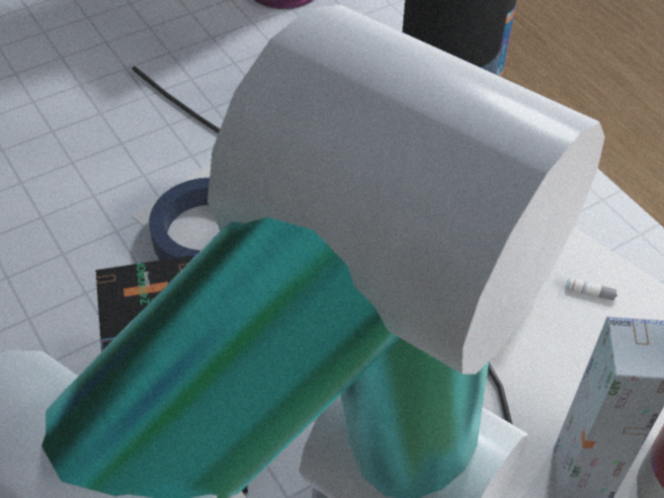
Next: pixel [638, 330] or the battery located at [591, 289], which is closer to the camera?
pixel [638, 330]

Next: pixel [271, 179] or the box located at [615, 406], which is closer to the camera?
pixel [271, 179]

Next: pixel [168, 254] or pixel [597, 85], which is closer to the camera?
pixel [168, 254]

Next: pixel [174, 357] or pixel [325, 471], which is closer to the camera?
pixel [174, 357]

